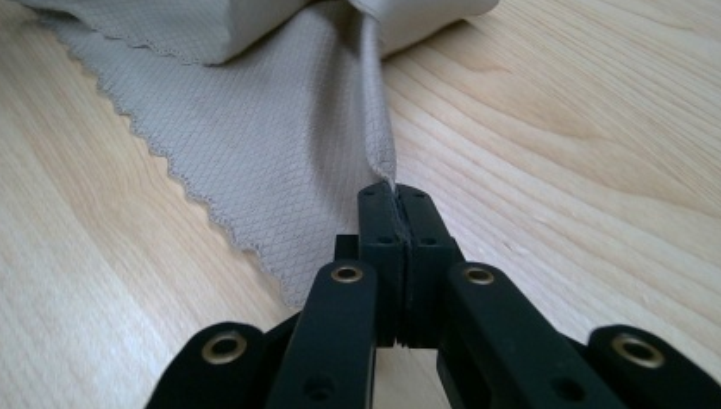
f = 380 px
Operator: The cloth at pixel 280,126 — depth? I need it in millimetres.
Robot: 126 millimetres
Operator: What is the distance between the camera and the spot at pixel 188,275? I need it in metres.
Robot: 0.125 metres
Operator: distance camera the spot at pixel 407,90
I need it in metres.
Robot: 0.165 metres
